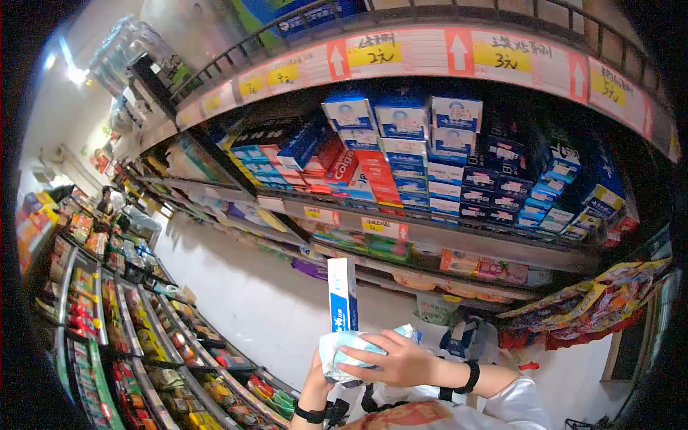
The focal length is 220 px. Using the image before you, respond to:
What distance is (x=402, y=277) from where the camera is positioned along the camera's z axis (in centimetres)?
84.3

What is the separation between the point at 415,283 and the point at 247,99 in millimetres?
854

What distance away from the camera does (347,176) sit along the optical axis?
0.40m

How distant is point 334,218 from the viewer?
0.47m

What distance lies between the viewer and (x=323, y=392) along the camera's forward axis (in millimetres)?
307

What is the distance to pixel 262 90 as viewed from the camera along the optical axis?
0.20 m

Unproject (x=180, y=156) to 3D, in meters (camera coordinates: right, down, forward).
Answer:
(-0.624, -0.207, 0.609)

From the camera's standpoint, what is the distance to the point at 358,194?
1.325 ft

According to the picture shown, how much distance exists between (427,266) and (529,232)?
1.331 ft

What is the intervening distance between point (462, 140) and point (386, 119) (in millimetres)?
79

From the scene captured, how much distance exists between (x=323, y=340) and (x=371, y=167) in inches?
10.71

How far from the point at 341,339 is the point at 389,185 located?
0.25 metres

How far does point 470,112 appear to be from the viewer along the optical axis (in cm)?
15.4

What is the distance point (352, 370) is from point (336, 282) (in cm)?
15.4

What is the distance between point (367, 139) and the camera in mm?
215

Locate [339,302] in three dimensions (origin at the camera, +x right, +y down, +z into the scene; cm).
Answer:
(-2.0, 15.1, 35.1)

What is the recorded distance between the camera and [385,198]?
0.38 meters

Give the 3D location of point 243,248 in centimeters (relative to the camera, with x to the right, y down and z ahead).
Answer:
(-90.8, 30.0, 169.1)
